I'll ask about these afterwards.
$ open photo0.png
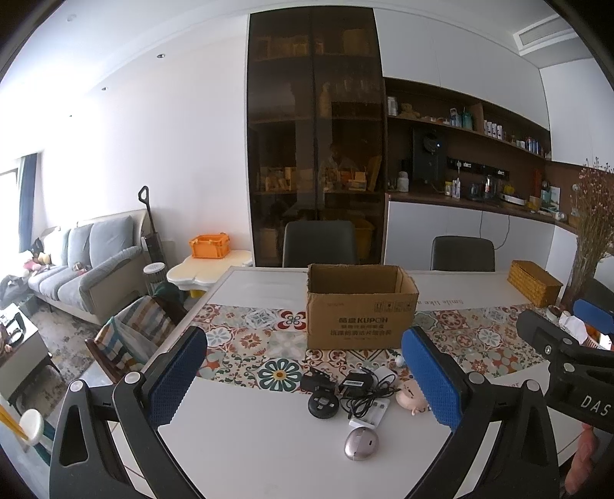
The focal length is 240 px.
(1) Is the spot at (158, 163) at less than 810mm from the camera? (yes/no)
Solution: No
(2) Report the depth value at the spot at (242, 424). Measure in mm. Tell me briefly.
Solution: About 326mm.
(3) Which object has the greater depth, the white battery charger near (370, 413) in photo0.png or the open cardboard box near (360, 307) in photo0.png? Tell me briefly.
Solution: The open cardboard box is more distant.
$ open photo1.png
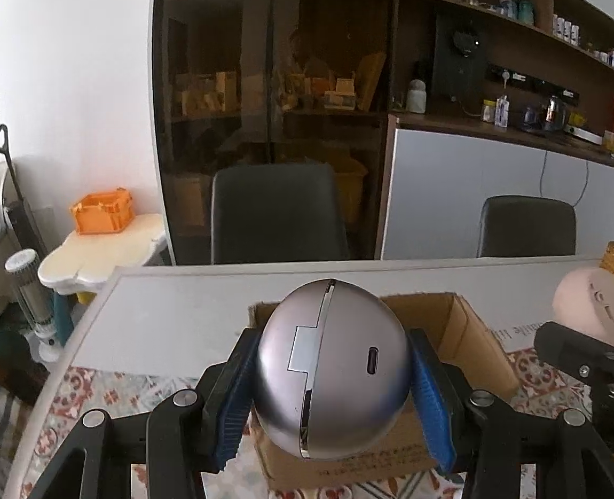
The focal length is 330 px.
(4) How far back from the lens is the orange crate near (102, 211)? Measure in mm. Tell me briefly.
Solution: Depth: 1280mm.
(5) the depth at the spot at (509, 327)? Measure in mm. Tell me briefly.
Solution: The camera is 494mm from the spot at (509, 327).
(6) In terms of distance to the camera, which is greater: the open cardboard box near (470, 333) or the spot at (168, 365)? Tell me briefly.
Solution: The spot at (168, 365) sits farther back.
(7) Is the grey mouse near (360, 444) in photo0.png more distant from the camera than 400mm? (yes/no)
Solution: No
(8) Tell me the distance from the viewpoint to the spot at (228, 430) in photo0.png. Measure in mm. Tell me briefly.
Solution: Roughly 308mm.
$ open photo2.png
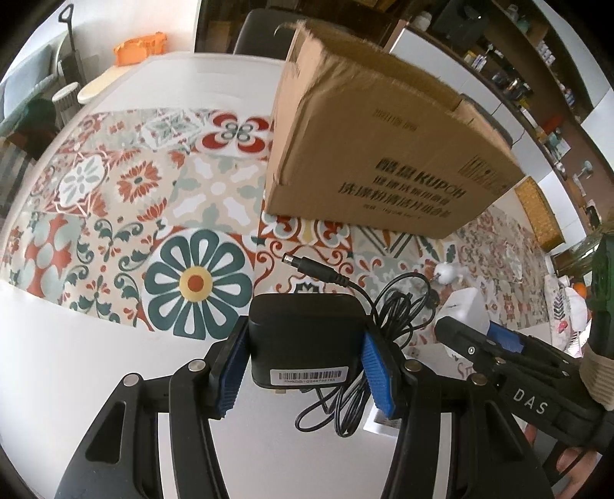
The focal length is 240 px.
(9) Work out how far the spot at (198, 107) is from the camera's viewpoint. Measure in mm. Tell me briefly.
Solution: That's 258mm.
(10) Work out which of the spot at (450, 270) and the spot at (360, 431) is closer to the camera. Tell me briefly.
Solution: I'd say the spot at (360, 431).
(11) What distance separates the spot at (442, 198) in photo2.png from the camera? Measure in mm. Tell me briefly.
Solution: 193mm, roughly.
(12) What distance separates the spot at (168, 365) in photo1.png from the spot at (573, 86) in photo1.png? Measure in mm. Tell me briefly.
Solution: It's about 2126mm.
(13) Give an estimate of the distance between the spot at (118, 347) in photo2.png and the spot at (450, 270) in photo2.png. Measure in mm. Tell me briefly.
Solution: The distance is about 324mm.
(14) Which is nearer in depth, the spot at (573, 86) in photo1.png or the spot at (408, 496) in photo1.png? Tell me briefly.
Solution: That would be the spot at (408, 496) in photo1.png.
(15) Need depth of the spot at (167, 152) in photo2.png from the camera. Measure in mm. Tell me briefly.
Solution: 213mm from the camera.
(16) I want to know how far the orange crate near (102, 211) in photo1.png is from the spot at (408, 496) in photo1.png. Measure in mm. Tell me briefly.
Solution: It comes to 1518mm.
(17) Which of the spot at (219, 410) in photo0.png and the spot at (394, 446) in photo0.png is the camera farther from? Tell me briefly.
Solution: The spot at (219, 410) in photo0.png is more distant.
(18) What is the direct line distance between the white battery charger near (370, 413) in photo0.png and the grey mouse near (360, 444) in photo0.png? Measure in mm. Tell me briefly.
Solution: roughly 81mm
